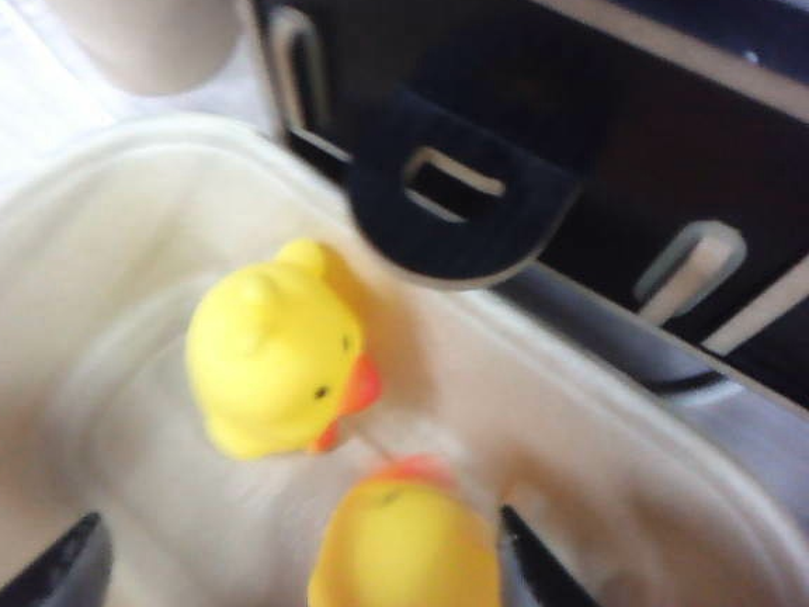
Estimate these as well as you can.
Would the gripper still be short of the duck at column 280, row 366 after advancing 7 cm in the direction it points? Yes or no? no
